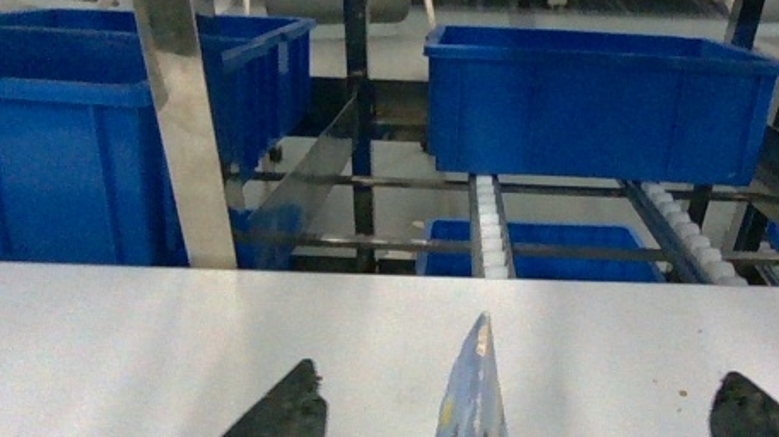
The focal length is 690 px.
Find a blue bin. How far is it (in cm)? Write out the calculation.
Position in the image: (532, 120)
Edges: (429, 97), (768, 112)
Span in the image = √((768 − 429)² + (112 − 97)²) = 339 px
True span ≈ 45.1 cm
Distance = focal length × true span ÷ span in the image = 690 × 45.1 ÷ 339 = 91.8 cm
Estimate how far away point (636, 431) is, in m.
0.41
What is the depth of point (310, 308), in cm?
49.5
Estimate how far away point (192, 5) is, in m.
0.42
